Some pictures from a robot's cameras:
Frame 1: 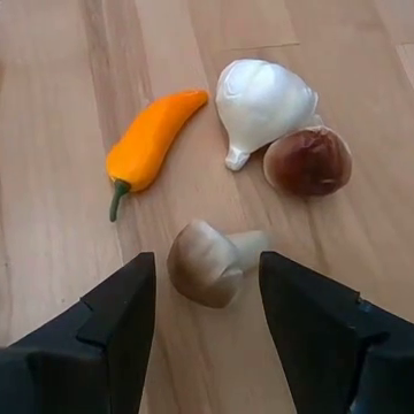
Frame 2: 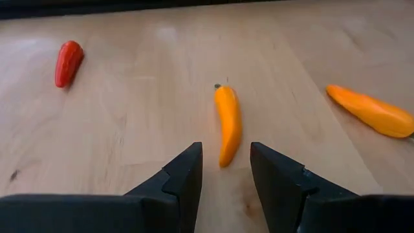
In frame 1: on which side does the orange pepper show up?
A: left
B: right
A: left
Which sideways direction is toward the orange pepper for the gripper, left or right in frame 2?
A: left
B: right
B: right
